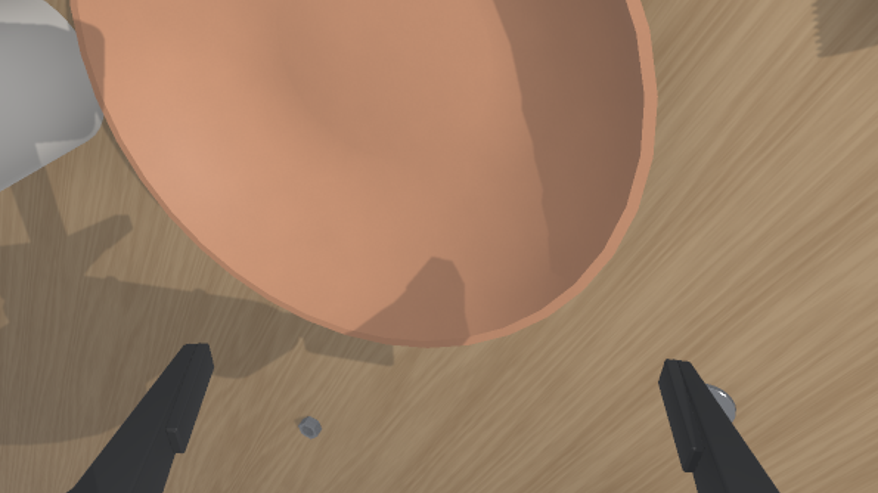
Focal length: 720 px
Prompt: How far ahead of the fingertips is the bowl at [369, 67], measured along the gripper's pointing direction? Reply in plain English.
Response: Close to 11.6 cm.

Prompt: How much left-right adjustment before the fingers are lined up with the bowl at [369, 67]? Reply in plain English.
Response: It's 2.5 cm left.

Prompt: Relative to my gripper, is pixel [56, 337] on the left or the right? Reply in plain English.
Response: My answer: left.

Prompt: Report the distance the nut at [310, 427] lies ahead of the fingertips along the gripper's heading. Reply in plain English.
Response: Roughly 11.7 cm.

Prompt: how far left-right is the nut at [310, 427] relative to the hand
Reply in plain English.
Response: Close to 6.3 cm left.

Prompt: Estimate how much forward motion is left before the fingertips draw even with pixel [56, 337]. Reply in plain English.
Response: 18.4 cm more.

